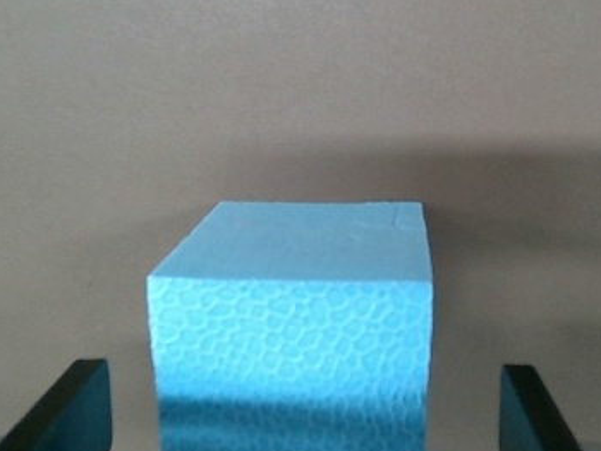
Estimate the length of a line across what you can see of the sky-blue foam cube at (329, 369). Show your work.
Real span ≈ 5.7 cm
Opposite edges: (153, 369), (428, 369)
Span in pixels = 428 - 153 = 275 px
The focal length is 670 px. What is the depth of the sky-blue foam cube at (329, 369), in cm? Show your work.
Depth = focal length · real span / span in pixels = 670 · 5.7 / 275 = 13.9 cm
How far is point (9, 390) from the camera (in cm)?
20.8
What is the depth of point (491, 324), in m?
0.197
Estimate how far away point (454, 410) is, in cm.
20.1
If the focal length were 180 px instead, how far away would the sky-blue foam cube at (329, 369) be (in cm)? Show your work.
Depth = focal length · real span / span in pixels = 180 · 5.7 / 275 = 3.7 cm
